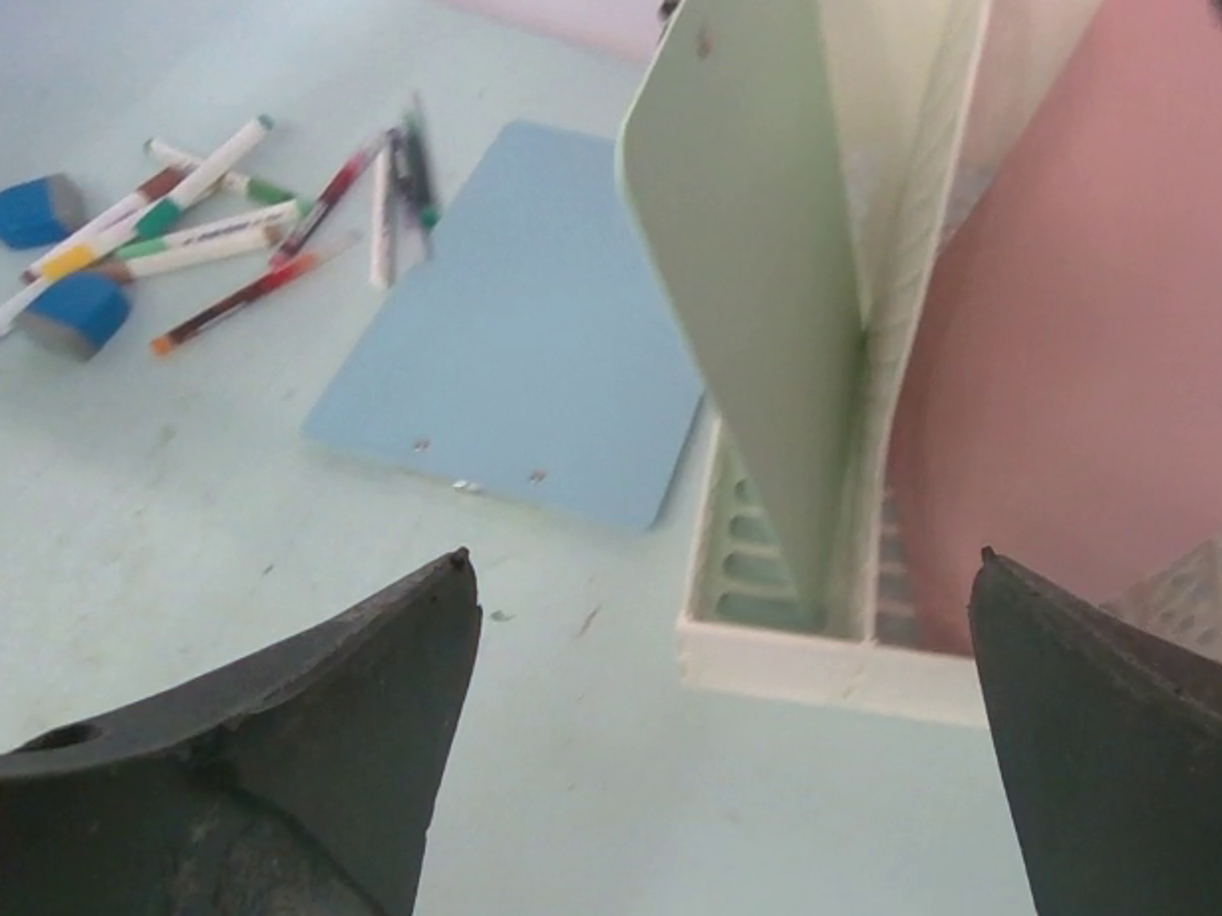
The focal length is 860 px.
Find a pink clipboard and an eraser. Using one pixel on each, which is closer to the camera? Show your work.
Pink clipboard: at (1197, 320), depth: about 29.2 cm
Eraser: at (38, 211), depth: about 55.9 cm
Compare the depths: 29.2 < 55.9
Closer to the camera: pink clipboard
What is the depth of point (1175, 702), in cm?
8.3
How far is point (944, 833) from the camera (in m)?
0.41
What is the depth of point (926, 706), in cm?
42.1
